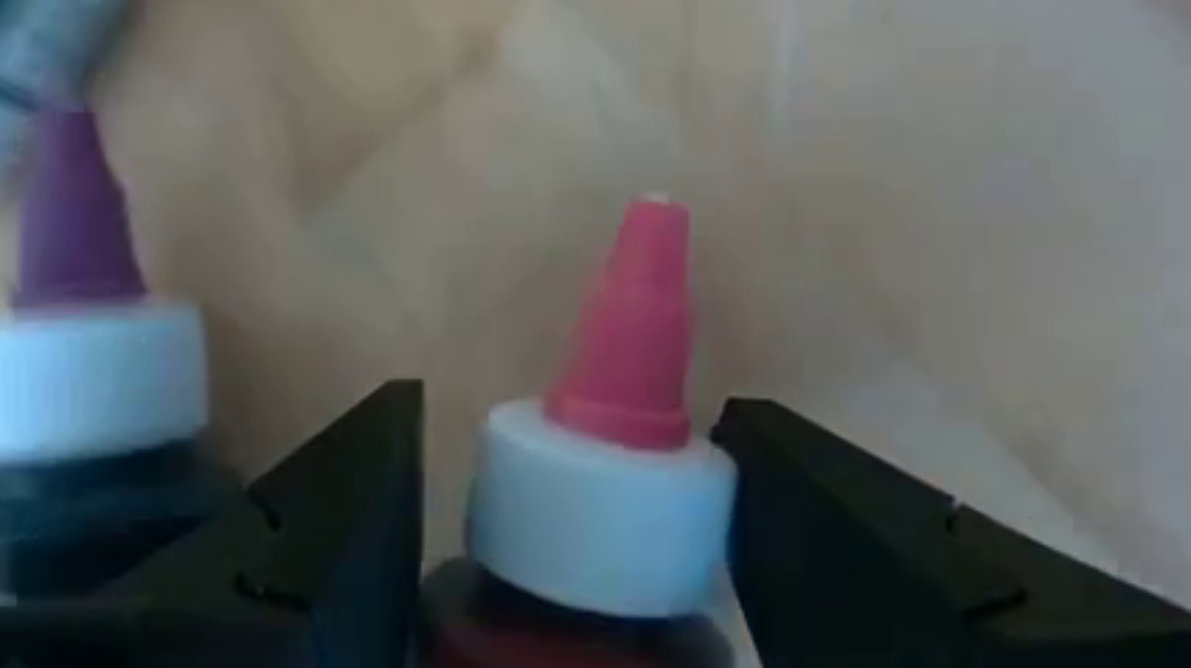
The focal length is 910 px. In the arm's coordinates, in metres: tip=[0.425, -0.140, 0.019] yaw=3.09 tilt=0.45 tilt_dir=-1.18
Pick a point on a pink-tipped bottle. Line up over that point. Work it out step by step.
Pink-tipped bottle: pixel (608, 442)
Where the gripper would land: (580, 425)
Error right in the picture ≈ 0.006 m
Error up in the picture ≈ 0.001 m
Picture right, in the arm's axes = (cos(yaw), sin(yaw)) = (cos(3.09), sin(3.09)) = (-0.999, 0.052)
Picture up, in the arm's axes = (-sin(yaw), cos(yaw)) = (-0.052, -0.999)
Move = error right × picture right + error up × picture up = 0.006 × (-0.999, 0.052) + 0.001 × (-0.052, -0.999) = (-0.006, -0.001) m
New position = tip + move = (0.425, -0.140) + (-0.006, -0.001) = (0.419, -0.141) m
Distance to move = √((-0.006)² + (-0.001)²) = 0.006 m
Lined up to begin with (within 0.02 m)? 0.006 < 0.02, so yes
